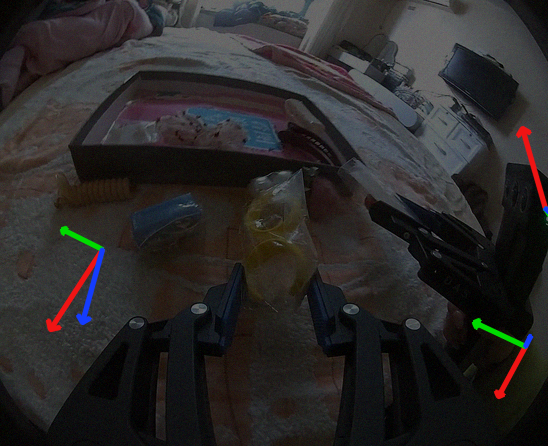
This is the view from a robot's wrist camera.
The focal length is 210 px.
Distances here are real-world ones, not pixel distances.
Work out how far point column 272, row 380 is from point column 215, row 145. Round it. 0.16 m
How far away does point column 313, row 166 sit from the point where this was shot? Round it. 0.18 m
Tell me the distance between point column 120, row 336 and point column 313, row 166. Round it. 0.18 m
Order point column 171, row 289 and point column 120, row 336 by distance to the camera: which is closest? point column 120, row 336
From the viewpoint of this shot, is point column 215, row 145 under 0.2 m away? yes
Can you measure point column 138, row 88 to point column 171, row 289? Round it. 0.32 m
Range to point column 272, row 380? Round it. 0.10 m
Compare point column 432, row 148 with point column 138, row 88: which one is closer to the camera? point column 138, row 88
